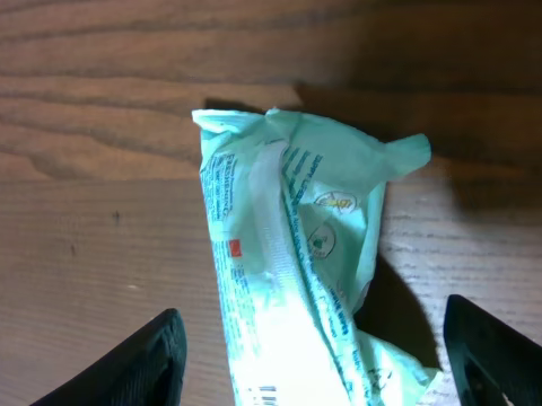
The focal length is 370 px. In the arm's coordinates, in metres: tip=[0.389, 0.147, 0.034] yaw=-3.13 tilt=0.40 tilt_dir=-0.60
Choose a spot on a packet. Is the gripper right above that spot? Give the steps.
Packet: pixel (289, 271)
Spot straight below the gripper: (309, 325)
Gap right in the picture ≈ -0.006 m
Gap up in the picture ≈ 0.015 m
Picture right, in the arm's axes = (cos(yaw), sin(yaw)) = (cos(-3.13), sin(-3.13)) = (-1.000, -0.012)
Picture up, in the arm's axes = (-sin(yaw), cos(yaw)) = (0.012, -1.000)
Move = gap right × picture right + gap up × picture up = -0.006 × (-1.000, -0.012) + 0.015 × (0.012, -1.000) = (0.006, -0.015) m
Goal = tip + move = (0.389, 0.147) + (0.006, -0.015) = (0.395, 0.132) m
Length of the move = √(0.006² + (-0.015)²) = 0.016 m
Lined up (within 0.02 m)? 0.016 < 0.02, so yes
